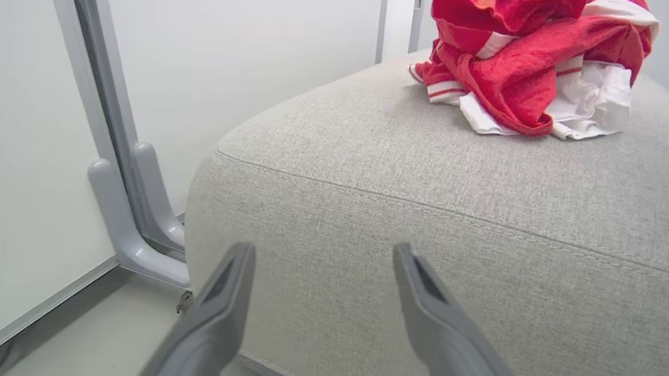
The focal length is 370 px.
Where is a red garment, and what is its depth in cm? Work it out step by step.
Pixel: (516, 28)
Endpoints: (432, 52), (649, 52)
Size in the image = 649 - 432 = 217 px
Physical size ≈ 18.8 cm
Distance from the camera = focal length × physical size / size in the image = 370 × 18.8 / 217 = 32.1 cm
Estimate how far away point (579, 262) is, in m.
0.223
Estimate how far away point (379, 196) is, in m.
0.273
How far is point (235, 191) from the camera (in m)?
0.325
